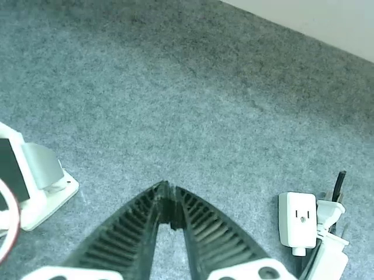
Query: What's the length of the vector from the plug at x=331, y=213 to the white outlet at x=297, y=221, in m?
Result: 0.036 m
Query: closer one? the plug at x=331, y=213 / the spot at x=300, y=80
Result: The plug at x=331, y=213
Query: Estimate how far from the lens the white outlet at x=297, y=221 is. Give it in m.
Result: 0.239 m
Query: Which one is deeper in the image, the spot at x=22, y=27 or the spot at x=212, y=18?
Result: The spot at x=212, y=18
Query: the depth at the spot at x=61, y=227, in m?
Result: 0.218 m
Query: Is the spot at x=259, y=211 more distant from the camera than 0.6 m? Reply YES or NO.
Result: NO
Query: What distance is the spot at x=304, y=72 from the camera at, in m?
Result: 0.309 m
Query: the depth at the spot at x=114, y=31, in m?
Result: 0.275 m
